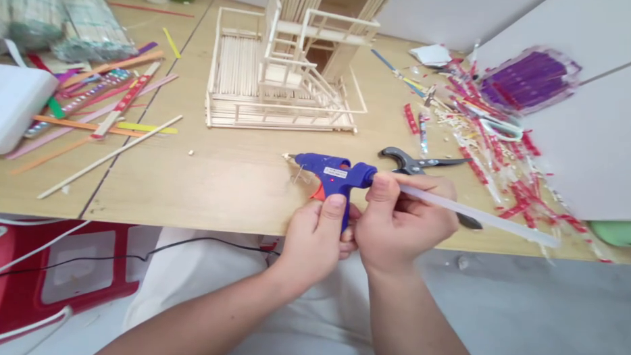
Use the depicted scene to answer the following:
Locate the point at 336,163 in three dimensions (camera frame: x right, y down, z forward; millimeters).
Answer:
(20, -19, 223)

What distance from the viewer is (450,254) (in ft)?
4.101

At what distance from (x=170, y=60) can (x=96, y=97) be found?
13.9 centimetres

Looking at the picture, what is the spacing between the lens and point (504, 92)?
1.708 ft

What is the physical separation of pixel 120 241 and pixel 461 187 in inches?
37.96

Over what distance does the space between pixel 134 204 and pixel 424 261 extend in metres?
1.373

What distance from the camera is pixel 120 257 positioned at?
638mm

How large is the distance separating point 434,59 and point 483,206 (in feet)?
1.543

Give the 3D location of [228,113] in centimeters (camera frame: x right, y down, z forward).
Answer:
(-13.0, -12.6, 29.0)

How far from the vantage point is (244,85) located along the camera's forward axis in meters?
0.322

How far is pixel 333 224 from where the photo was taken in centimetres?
20.4

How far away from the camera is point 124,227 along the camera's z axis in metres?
0.635

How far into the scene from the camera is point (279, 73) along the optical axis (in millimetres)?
275

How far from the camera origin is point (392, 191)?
0.188 metres

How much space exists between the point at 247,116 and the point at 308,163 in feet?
0.477

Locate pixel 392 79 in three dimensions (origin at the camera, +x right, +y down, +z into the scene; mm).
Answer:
(158, -277, 469)

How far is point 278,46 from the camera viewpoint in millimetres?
297
